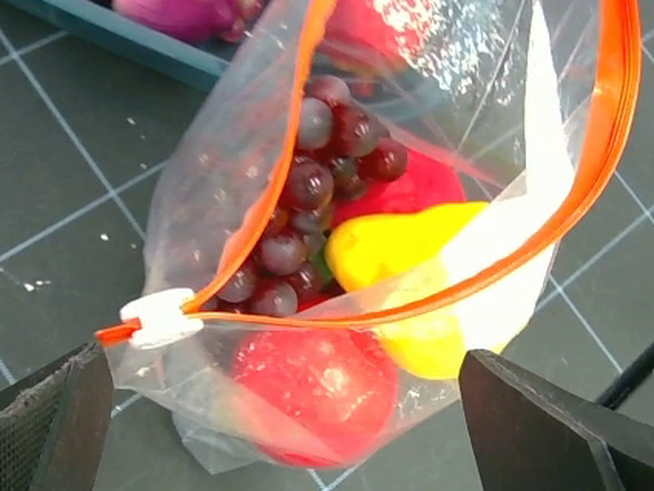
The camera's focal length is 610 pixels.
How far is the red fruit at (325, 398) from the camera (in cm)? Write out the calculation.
True span ≈ 6.5 cm
Endpoints: (241, 398), (397, 398)
Apparent span = 397 - 241 = 156 px
Distance from the camera = focal length · true span / apparent span = 610 · 6.5 / 156 = 25.4 cm
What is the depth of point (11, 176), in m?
0.353
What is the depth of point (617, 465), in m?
0.080
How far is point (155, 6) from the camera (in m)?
0.313
